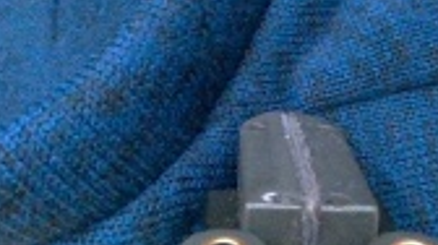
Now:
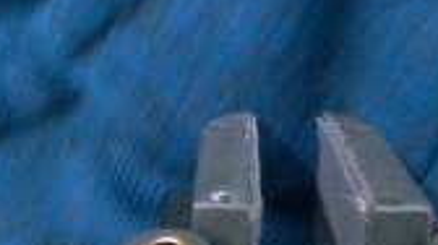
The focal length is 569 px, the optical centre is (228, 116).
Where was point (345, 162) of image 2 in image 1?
on the gripper
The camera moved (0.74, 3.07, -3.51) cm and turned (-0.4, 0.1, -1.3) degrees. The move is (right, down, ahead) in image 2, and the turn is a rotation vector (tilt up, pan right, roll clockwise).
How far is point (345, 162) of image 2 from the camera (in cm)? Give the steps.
Match in image 1: it moves with the camera, so can't triangulate
Estimated depth: about 8.5 cm
